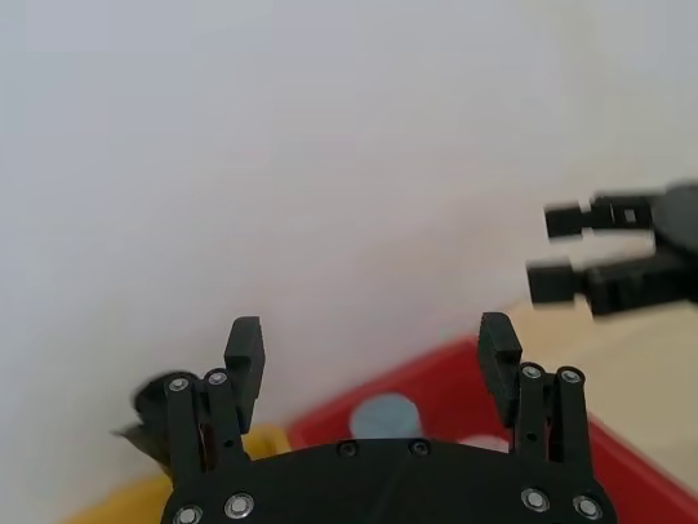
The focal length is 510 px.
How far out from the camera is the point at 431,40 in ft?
1.24

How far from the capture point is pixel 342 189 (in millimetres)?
372

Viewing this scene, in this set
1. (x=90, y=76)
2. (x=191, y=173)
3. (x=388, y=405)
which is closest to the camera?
(x=90, y=76)

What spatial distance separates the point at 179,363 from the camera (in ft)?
1.15

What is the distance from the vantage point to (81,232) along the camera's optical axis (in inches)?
12.03

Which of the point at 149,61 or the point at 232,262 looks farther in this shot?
the point at 232,262

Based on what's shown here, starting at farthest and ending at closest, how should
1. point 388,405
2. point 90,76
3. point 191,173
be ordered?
point 388,405
point 191,173
point 90,76

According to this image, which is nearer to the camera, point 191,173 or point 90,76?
point 90,76

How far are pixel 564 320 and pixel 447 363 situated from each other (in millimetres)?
131

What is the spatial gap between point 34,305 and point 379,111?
260 mm

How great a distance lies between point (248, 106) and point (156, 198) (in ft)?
0.27

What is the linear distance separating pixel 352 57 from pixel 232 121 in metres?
0.10

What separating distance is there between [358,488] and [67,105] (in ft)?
0.92

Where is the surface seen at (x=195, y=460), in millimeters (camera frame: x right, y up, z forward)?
(-39, -50, 127)

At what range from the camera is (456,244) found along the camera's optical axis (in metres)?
0.43

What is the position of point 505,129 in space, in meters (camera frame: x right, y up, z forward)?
(0.130, 0.110, 0.423)

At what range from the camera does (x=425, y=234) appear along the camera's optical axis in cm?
41.2

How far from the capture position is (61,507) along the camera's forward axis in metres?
0.35

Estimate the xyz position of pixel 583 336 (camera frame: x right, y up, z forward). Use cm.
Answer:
(22.7, -7.2, 48.3)

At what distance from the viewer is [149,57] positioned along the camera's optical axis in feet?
0.99

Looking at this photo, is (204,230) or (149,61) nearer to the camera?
(149,61)

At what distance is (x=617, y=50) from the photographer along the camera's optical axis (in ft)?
1.47

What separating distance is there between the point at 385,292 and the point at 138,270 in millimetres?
185
